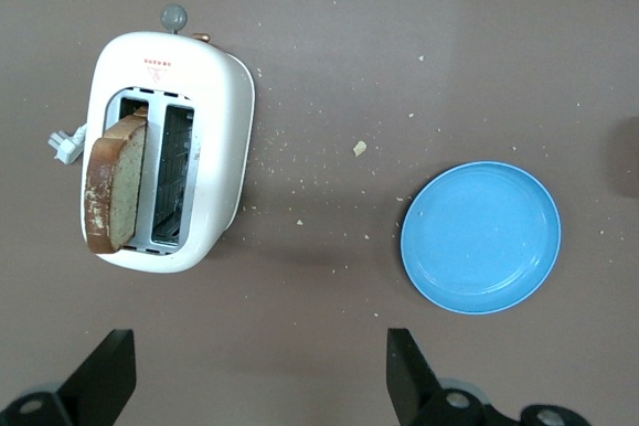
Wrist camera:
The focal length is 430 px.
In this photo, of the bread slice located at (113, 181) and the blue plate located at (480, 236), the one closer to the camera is the bread slice.
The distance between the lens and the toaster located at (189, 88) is 37 cm.
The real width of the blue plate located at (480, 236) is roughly 19 cm.
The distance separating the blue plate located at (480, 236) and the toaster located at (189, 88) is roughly 41 cm.
